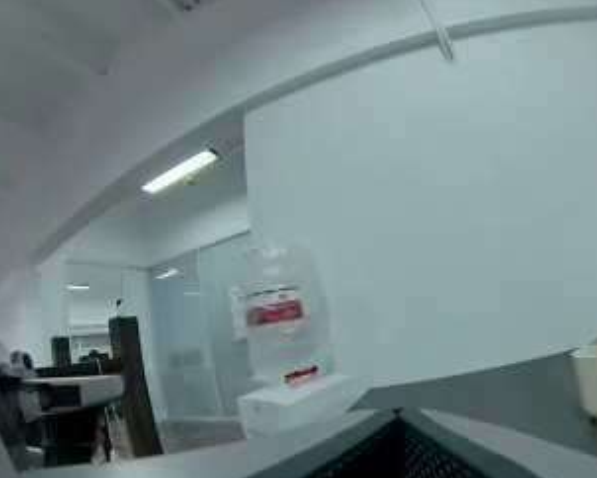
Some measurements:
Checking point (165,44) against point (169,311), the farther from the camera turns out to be point (169,311).
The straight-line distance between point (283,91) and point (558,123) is 1.17 m.
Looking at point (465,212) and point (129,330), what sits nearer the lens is point (465,212).
